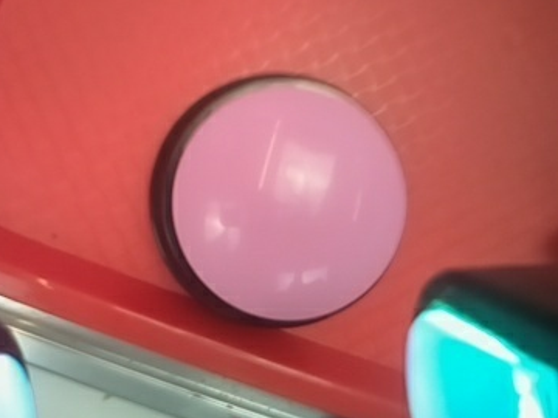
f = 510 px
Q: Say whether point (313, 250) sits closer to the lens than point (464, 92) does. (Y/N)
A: Y
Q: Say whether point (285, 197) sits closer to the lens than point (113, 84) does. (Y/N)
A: Y
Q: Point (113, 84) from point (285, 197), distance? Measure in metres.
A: 0.078 m
